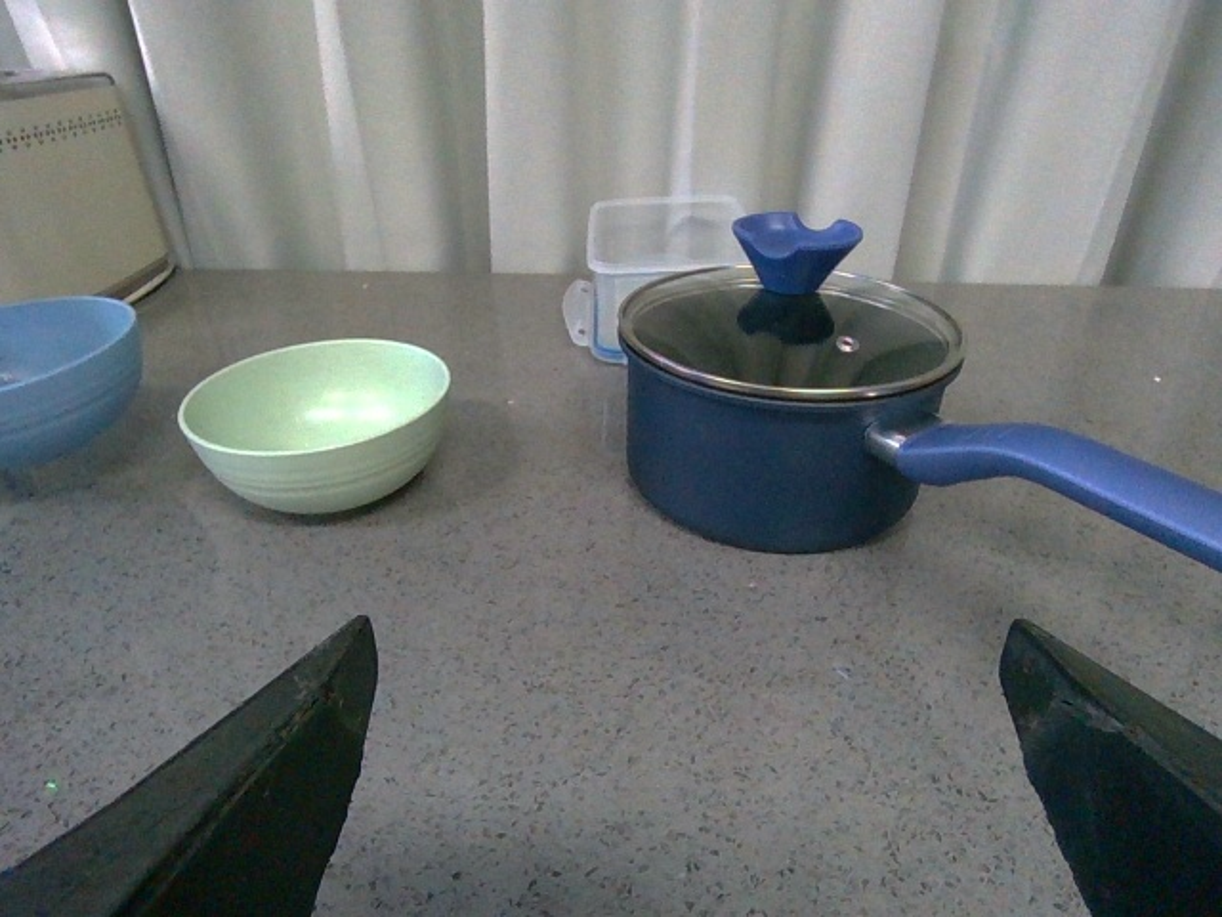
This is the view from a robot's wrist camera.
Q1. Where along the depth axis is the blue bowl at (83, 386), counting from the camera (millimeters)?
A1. Approx. 371 millimeters.

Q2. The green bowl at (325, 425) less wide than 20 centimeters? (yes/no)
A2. Yes.

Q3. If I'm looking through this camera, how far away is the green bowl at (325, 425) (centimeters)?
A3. Approx. 44.4 centimeters.

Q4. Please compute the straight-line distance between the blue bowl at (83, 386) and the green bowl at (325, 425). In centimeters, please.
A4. Approx. 11.9 centimeters.

